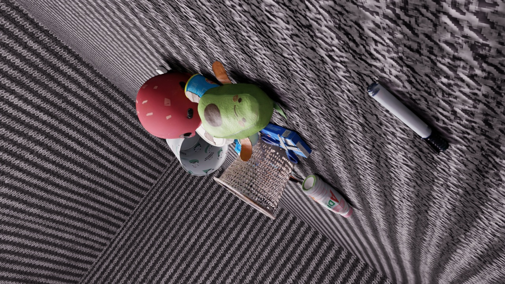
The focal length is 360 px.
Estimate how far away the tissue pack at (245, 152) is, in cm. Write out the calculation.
Endpoints: (245, 139), (245, 162)
Physical size ≈ 9.3 cm
Size in the image = 162 - 139 = 23 px
Depth = focal length * physical size / size in the image = 360 * 9.3 / 23 = 145.6 cm
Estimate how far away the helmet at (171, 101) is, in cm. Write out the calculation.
Endpoints: (168, 72), (168, 138)
Physical size ≈ 19.3 cm
Size in the image = 138 - 72 = 66 px
Depth = focal length * physical size / size in the image = 360 * 19.3 / 66 = 105.3 cm
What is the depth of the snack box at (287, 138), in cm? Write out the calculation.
Endpoints: (260, 130), (311, 151)
Physical size ≈ 14.3 cm
Size in the image = sqrt((311 - 260)^2 + (151 - 130)^2) = 55 px
Depth = focal length * physical size / size in the image = 360 * 14.3 / 55 = 93.6 cm
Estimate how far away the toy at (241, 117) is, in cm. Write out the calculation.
Endpoints: (193, 75), (258, 132)
Physical size ≈ 18.9 cm
Size in the image = sqrt((258 - 193)^2 + (132 - 75)^2) = 86 px
Depth = focal length * physical size / size in the image = 360 * 18.9 / 86 = 79.1 cm
